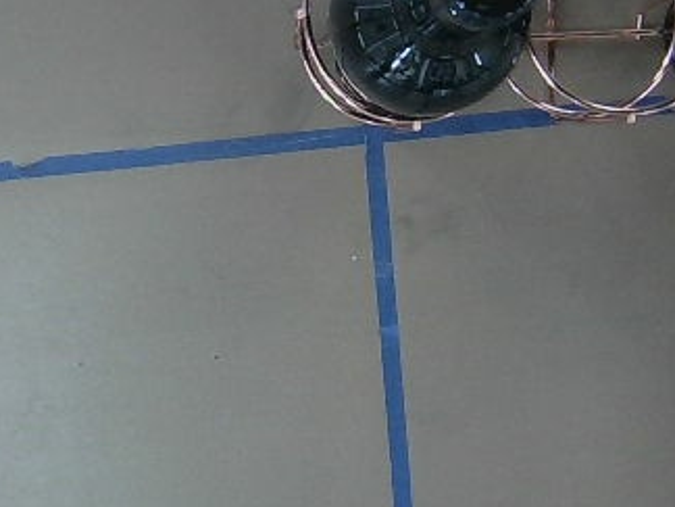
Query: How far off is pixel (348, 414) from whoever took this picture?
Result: 517 millimeters.
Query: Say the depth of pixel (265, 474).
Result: 519 millimeters.
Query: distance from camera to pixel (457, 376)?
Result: 517 millimeters.
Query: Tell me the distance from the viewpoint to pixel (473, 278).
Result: 511 millimeters.
